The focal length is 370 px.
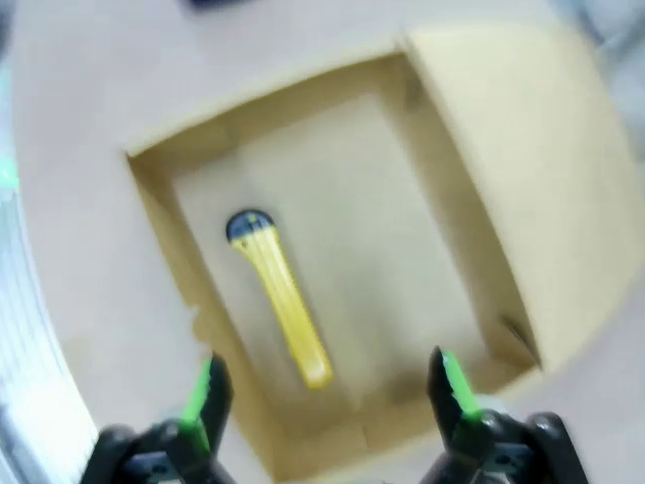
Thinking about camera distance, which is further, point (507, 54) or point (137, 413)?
point (137, 413)

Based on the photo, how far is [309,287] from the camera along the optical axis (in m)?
0.280

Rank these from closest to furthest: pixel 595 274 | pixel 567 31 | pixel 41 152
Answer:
pixel 595 274 → pixel 567 31 → pixel 41 152

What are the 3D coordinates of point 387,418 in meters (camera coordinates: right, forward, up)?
(0.048, 0.250, -0.130)

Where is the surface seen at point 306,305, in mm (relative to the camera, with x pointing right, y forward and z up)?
(-12, 279, -48)

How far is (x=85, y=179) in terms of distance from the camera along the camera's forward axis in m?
0.281

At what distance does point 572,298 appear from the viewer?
0.207 m

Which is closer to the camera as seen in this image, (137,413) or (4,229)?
(137,413)

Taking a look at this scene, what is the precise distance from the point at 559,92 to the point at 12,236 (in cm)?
68.0

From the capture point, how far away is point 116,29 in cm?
29.0

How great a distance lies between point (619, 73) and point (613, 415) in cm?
39.2

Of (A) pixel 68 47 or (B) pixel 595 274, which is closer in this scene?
(B) pixel 595 274

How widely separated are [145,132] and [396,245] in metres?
0.231

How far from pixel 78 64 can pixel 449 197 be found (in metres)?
0.370

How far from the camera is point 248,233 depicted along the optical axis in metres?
0.268

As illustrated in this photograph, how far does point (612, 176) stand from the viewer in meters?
0.242

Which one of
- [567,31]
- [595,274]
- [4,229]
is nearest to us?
[595,274]

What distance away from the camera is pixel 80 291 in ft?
0.905

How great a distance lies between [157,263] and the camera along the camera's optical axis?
0.279m

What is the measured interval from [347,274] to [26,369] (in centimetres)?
50.8

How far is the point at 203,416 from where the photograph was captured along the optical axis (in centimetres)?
11.2

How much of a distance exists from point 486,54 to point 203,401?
26.0cm

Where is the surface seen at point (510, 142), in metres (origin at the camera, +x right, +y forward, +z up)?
(0.120, 0.210, 0.064)
